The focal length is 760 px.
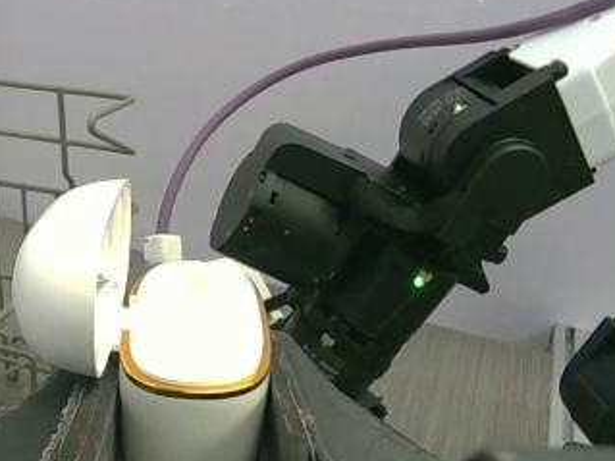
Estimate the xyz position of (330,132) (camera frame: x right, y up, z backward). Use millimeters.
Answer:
(21, 99, -783)

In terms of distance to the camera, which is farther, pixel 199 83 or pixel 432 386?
pixel 199 83

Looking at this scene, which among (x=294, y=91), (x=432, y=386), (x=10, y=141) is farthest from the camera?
(x=10, y=141)

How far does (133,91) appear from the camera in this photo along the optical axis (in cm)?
83.4

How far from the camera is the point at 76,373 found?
107 mm

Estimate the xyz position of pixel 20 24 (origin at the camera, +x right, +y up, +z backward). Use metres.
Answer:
(-0.334, 0.241, -0.852)

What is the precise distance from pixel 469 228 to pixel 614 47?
0.324 ft

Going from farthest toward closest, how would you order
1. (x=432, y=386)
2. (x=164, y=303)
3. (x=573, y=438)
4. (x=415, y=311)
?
(x=432, y=386)
(x=573, y=438)
(x=415, y=311)
(x=164, y=303)

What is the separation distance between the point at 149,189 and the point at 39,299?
2.568ft

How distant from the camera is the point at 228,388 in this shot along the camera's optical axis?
104 mm

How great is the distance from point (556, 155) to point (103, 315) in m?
0.289

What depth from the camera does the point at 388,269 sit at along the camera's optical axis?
37.2 centimetres

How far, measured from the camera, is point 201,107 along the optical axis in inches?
32.07

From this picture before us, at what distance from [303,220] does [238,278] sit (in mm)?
228

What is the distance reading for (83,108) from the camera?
2.813 ft

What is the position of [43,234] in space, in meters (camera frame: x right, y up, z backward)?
(-0.037, -0.001, -0.103)

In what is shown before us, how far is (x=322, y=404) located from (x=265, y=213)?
9.77 inches

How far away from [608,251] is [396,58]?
0.893 ft

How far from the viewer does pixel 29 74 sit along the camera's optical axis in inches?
34.13

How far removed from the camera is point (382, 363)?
1.301ft

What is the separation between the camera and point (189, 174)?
842 mm

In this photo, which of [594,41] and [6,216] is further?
[6,216]

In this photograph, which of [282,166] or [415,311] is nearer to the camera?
[282,166]
